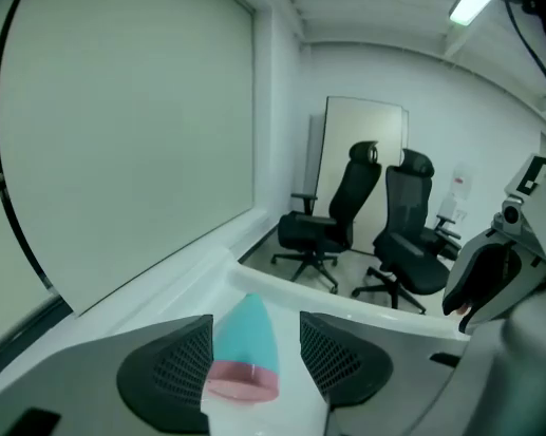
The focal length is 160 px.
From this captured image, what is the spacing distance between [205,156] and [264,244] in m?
1.155

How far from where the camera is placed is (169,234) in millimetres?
900

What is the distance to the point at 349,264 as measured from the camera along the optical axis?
5.537ft

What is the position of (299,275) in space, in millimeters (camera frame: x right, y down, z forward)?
(243, 506, 1370)

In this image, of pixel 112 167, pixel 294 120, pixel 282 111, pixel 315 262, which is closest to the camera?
pixel 112 167

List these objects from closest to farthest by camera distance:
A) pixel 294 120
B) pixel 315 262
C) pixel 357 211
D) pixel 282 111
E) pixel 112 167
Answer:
pixel 112 167 → pixel 357 211 → pixel 315 262 → pixel 282 111 → pixel 294 120

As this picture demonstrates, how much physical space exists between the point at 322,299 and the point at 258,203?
1.672 meters

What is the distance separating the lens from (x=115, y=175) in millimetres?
553

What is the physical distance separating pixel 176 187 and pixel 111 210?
0.414 meters

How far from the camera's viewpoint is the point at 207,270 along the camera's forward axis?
25.7 cm

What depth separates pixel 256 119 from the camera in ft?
5.013

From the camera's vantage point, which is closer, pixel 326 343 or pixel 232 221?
pixel 326 343

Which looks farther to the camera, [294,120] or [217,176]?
[294,120]

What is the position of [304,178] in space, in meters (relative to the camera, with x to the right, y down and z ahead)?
(0.524, -0.646, 2.624)

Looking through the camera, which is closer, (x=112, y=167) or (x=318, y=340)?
(x=318, y=340)

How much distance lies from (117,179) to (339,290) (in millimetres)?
1789

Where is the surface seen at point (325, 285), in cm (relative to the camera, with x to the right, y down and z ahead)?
(50.4, 62.1, 138.9)

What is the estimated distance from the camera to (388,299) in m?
1.232

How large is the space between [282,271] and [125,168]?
1.426 meters

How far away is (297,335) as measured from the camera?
0.683 ft

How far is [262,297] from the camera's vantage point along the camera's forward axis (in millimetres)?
265

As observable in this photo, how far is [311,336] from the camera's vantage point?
76mm

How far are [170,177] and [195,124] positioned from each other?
0.412 m
